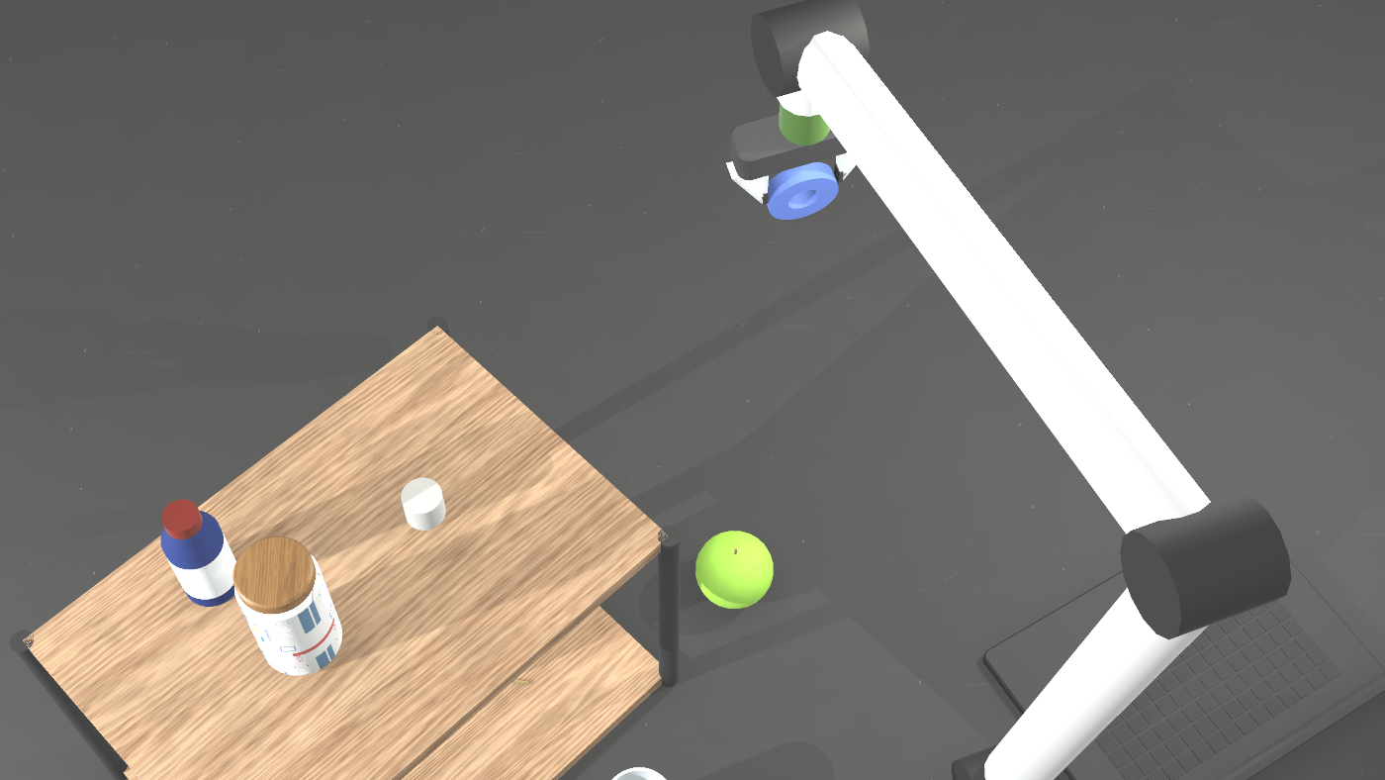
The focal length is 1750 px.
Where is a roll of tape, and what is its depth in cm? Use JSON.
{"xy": [801, 191], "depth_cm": 169.7}
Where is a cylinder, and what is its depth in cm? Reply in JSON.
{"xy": [423, 504], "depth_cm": 152.0}
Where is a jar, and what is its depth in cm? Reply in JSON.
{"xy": [287, 605], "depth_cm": 136.0}
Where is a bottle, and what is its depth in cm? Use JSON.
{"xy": [198, 553], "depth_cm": 142.9}
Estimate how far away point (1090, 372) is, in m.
1.199
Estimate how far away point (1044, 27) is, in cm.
230.5
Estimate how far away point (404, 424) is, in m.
1.600
